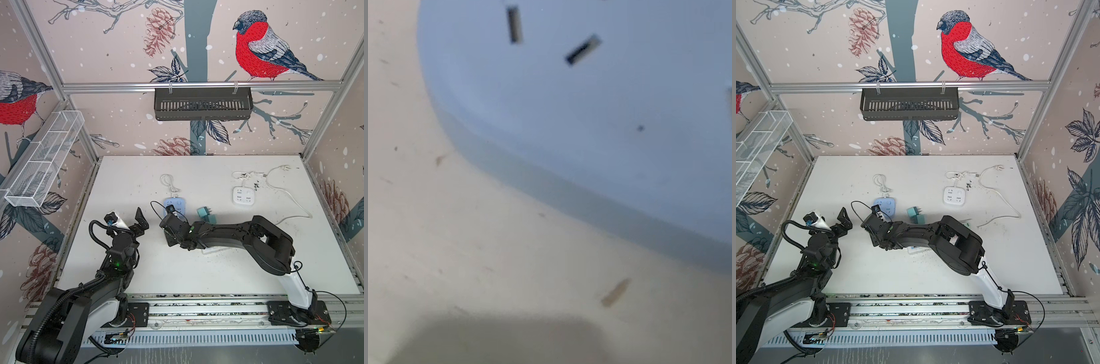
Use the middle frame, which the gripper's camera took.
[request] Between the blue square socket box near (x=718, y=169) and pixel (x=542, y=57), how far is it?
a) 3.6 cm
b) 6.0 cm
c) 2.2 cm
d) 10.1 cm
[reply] a)
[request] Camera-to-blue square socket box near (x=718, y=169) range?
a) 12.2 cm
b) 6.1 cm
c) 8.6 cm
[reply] c)
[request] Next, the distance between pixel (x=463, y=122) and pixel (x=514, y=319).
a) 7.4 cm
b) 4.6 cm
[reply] b)
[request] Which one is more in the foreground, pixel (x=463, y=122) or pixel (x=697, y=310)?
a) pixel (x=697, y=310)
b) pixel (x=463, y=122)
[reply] b)
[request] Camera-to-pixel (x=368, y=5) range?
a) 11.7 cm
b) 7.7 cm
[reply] a)
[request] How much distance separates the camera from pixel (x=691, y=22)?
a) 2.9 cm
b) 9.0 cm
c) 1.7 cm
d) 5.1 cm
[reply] b)
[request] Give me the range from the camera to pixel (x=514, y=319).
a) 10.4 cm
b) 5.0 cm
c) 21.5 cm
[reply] a)
